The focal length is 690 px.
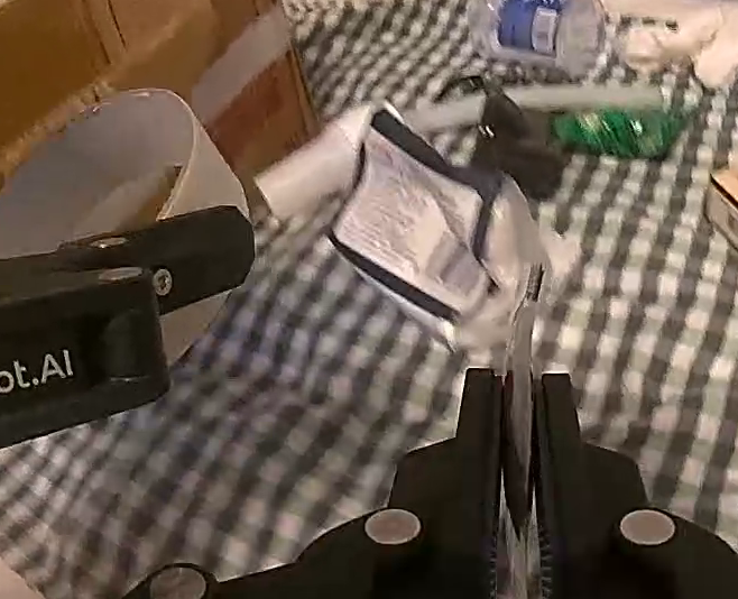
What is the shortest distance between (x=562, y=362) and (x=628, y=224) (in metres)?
0.091

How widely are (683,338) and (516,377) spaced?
7.73 inches

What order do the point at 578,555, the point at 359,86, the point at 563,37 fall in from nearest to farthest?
the point at 578,555 < the point at 563,37 < the point at 359,86

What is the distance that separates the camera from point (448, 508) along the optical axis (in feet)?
0.280

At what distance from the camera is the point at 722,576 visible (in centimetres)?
6.4

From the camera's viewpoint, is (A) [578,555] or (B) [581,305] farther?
(B) [581,305]

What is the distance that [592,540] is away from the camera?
7.7 centimetres

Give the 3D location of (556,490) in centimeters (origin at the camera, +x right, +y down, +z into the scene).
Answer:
(2.4, 2.6, 8.6)

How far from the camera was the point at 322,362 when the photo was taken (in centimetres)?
33.8

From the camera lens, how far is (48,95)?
500mm

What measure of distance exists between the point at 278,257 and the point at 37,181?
21.6cm

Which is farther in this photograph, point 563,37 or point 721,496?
point 563,37

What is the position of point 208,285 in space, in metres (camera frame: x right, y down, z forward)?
(-0.034, -0.002, 0.144)

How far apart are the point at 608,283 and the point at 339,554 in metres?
0.271

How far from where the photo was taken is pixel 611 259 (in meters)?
0.325

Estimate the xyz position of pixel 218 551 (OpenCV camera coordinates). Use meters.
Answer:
(-0.065, 0.104, 0.269)

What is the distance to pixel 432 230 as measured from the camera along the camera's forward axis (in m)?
0.325

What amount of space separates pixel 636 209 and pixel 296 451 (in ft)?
0.708

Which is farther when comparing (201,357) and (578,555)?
(201,357)

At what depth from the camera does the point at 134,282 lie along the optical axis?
0.326 ft

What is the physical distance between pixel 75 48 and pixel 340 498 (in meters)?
0.433

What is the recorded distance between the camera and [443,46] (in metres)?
0.534

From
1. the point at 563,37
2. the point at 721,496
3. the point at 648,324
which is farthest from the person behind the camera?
the point at 563,37
